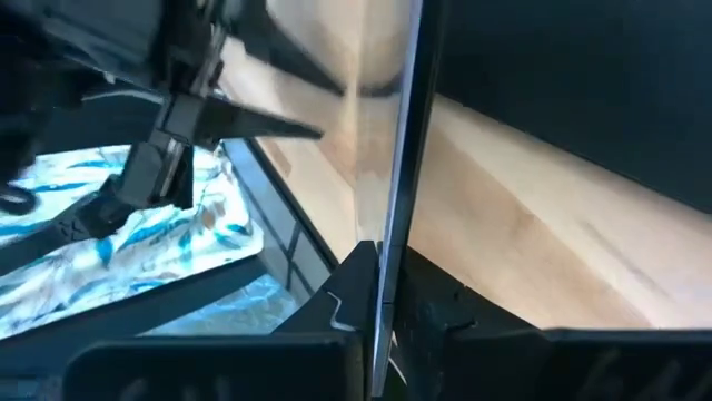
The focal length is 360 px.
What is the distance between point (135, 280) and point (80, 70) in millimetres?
2502

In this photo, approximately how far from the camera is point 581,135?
12.6cm

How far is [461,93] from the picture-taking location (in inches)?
6.28

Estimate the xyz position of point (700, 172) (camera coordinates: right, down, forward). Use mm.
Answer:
(101, -9, 104)

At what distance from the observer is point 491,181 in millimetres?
158

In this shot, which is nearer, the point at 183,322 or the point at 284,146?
the point at 284,146

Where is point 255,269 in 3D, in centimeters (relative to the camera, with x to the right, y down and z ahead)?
(-66.5, 44.9, 242.1)

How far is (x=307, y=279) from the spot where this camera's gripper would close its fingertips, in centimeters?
21.0

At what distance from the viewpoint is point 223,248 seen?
8.373ft

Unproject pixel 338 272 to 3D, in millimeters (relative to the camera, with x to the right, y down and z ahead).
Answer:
(-4, 16, 83)

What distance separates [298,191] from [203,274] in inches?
89.58

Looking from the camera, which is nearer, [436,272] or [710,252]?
[436,272]

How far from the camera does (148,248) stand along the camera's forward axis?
8.170ft

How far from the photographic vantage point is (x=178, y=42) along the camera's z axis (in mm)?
196

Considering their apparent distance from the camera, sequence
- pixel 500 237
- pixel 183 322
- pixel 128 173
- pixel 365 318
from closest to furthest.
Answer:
pixel 365 318
pixel 500 237
pixel 128 173
pixel 183 322

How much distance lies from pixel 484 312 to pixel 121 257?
9.301ft

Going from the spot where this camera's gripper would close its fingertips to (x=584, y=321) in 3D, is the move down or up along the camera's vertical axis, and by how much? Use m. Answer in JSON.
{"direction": "down", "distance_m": 0.027}

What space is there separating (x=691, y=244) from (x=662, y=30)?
6.4 cm

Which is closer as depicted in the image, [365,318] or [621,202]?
[365,318]

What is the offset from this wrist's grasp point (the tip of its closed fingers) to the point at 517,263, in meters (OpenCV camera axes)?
(0.059, 0.008, 0.045)

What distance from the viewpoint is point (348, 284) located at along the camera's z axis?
0.248 ft

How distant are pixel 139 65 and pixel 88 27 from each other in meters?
0.023

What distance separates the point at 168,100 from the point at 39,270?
8.563ft

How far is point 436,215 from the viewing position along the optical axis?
18.6 cm

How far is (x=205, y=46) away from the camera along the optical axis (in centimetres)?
21.5

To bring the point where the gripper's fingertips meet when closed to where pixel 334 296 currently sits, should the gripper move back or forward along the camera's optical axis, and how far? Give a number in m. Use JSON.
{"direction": "back", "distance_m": 0.039}

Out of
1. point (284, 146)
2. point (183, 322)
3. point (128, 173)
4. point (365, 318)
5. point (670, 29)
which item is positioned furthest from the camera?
point (183, 322)
